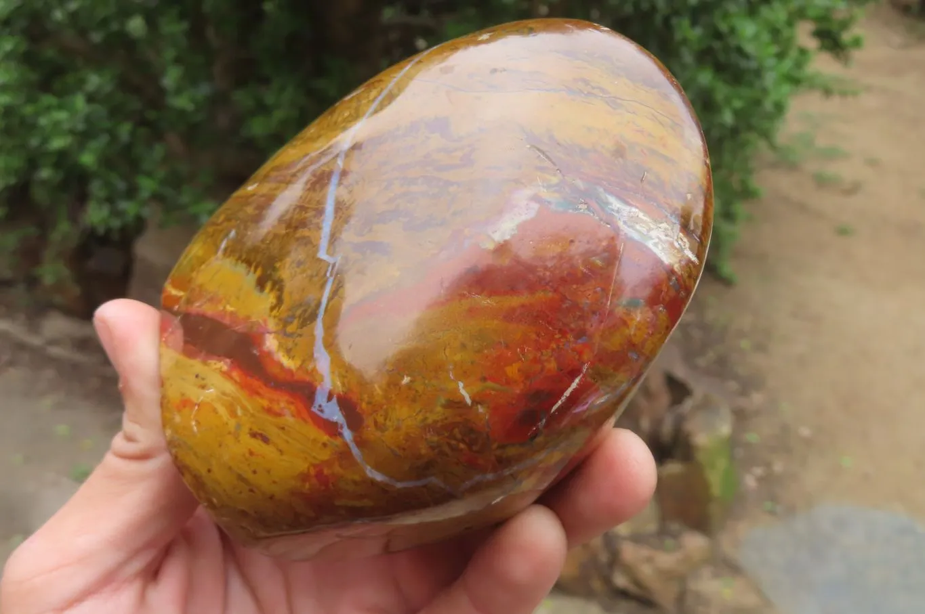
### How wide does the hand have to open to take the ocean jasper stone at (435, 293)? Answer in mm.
Approximately 91 mm

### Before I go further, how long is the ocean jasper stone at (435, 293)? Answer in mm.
Approximately 135 mm

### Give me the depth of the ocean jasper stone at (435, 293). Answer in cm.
Approximately 25.3 cm

